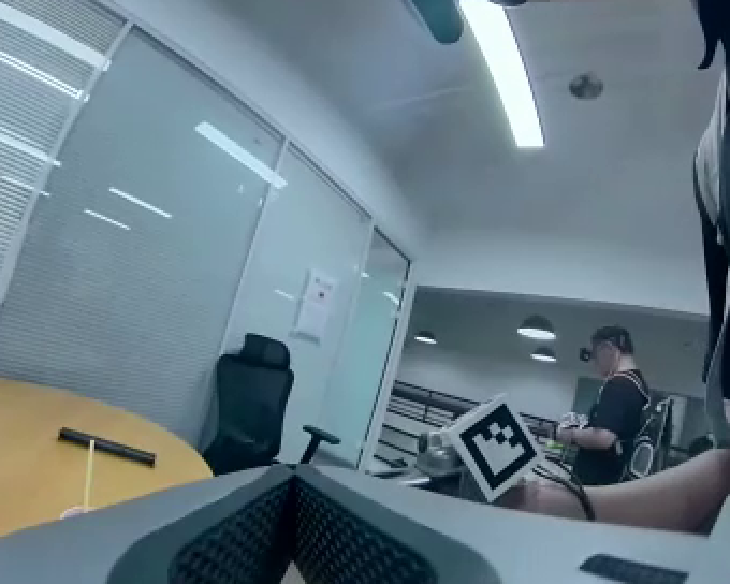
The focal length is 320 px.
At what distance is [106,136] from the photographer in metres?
1.028

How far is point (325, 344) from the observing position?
245.1cm

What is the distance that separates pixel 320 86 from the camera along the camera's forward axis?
2.170 meters

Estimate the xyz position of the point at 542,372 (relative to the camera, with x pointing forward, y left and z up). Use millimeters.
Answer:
(4550, -2599, -1134)

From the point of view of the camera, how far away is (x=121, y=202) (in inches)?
44.34

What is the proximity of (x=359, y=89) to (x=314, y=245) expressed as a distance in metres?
1.413

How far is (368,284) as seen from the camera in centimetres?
292.7

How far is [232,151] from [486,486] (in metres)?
1.843

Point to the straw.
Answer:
(89, 479)

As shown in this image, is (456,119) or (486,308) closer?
(456,119)

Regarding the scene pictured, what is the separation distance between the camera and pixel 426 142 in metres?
2.991

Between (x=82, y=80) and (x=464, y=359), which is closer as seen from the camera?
(x=82, y=80)

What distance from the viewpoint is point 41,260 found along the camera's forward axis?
0.864 metres

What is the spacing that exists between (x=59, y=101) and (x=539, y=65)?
2.755 meters

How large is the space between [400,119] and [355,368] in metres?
2.262

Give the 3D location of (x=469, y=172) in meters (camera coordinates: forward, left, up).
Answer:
(3.305, -1.103, 1.221)

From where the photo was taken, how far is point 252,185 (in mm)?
1732

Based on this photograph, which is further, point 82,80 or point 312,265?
point 312,265
